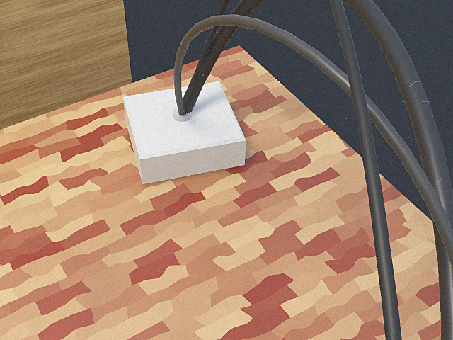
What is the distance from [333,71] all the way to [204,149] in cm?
24.3

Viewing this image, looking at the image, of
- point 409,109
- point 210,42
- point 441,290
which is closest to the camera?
point 441,290

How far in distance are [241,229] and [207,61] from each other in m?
0.12

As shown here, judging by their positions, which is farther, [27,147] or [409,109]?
[27,147]

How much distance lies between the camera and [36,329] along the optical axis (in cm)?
40.0

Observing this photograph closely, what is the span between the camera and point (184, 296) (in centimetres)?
41.8

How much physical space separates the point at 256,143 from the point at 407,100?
0.775 ft

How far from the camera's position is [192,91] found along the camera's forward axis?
1.587ft

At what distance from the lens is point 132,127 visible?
489 mm

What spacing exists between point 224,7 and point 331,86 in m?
1.56

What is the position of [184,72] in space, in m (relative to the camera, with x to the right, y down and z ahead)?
(-0.038, -0.087, 0.584)

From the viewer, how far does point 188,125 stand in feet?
1.61

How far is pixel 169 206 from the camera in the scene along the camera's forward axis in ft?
1.55

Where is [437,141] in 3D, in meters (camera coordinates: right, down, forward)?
(0.089, -0.012, 0.277)

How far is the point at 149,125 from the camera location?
19.26 inches

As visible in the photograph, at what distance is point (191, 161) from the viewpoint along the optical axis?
0.48m

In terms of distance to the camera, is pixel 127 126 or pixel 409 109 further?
pixel 127 126

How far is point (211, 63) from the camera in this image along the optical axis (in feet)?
1.55

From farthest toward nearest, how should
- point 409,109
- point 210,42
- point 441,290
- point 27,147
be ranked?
point 27,147
point 210,42
point 409,109
point 441,290

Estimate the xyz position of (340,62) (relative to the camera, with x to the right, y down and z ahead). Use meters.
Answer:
(0.356, -0.336, 2.045)

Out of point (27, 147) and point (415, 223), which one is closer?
point (415, 223)

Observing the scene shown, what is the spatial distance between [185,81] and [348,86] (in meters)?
0.35

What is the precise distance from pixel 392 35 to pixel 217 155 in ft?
0.66
